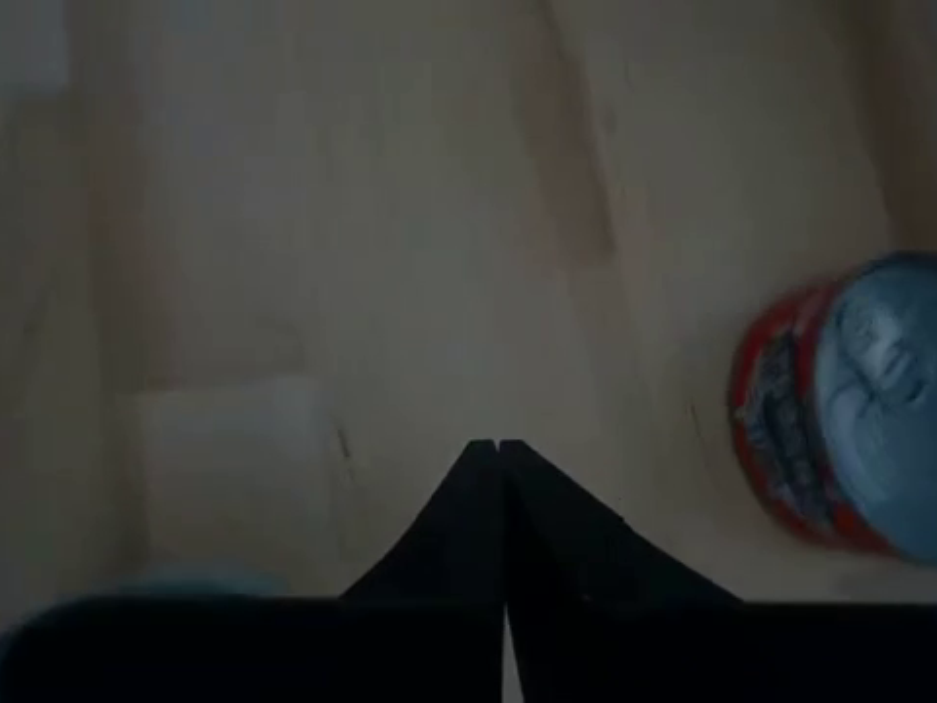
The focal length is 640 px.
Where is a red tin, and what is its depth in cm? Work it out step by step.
Pixel: (898, 414)
Endpoints: (892, 252), (892, 555)
Apparent size = 555 − 252 = 303 px
Physical size ≈ 8.2 cm
Distance from the camera = focal length × physical size / apparent size = 640 × 8.2 / 303 = 17.3 cm
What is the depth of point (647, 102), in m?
0.200
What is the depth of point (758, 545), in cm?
18.0
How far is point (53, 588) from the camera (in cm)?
13.3
